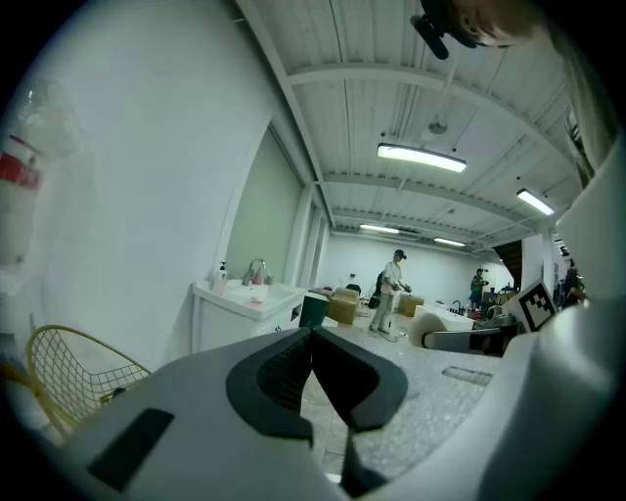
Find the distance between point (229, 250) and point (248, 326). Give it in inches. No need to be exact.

Around 33 inches, point to point.

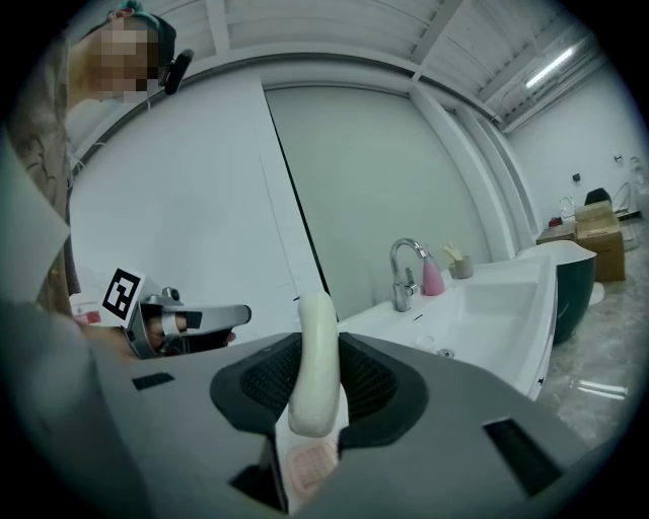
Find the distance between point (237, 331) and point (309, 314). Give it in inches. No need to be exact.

Around 21 inches, point to point.

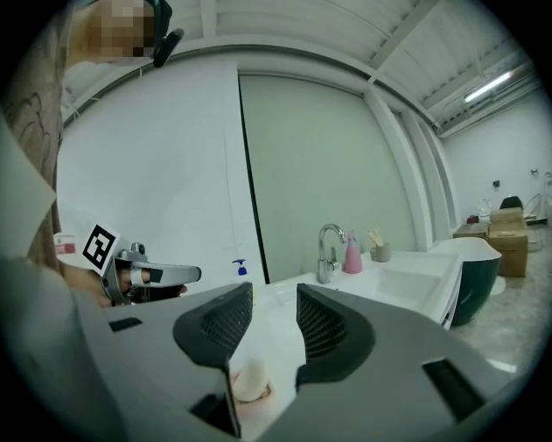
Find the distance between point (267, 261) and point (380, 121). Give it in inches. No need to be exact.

Around 83 inches, point to point.

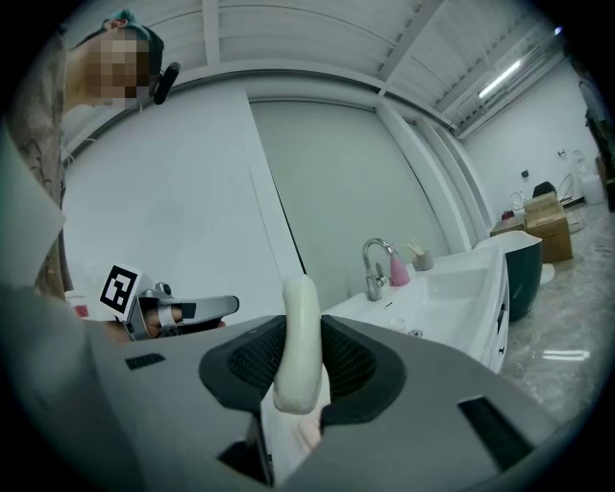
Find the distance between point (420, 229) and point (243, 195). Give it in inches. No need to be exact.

Around 55 inches, point to point.

